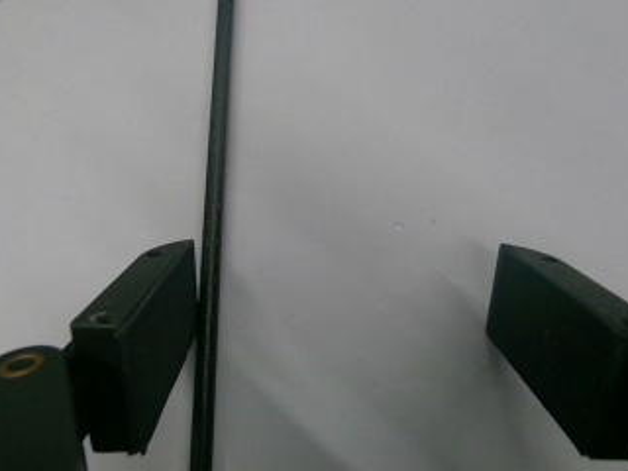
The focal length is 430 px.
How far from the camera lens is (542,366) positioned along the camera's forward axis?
0.253ft

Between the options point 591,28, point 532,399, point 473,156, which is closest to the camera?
point 532,399

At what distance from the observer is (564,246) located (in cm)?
12.1

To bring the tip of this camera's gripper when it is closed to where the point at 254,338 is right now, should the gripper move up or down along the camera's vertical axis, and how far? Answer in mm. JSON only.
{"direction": "down", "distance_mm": 20}

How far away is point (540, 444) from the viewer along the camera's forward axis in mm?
104

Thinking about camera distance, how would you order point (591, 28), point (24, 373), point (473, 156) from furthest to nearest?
1. point (591, 28)
2. point (473, 156)
3. point (24, 373)

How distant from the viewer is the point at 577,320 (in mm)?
69

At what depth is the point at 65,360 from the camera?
0.196 feet

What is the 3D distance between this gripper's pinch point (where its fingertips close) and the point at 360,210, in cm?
1.7

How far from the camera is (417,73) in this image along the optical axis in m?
0.138

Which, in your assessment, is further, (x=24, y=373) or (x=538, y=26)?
(x=538, y=26)

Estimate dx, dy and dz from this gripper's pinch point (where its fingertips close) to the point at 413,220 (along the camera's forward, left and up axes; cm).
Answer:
(0.8, -2.2, 1.1)

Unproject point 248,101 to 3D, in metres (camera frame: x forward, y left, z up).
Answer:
(0.131, 0.020, 0.042)

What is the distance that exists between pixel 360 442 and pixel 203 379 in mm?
41

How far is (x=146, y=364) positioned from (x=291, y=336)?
4.6cm

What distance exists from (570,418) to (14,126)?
0.510 ft

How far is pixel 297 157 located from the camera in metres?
0.125

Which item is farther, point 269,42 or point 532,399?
point 269,42

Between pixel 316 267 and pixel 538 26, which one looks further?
pixel 538 26

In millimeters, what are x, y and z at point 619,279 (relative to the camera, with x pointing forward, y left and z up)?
(119, -84, -12)

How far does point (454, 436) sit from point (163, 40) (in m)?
0.145

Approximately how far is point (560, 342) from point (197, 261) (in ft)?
0.278

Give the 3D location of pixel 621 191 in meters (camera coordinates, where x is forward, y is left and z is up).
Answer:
(0.128, -0.091, 0.013)

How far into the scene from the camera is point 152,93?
0.131 meters

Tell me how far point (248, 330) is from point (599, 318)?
75 mm

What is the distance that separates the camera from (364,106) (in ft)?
0.435

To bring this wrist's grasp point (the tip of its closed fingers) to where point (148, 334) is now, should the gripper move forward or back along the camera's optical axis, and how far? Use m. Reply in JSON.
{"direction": "back", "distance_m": 0.045}
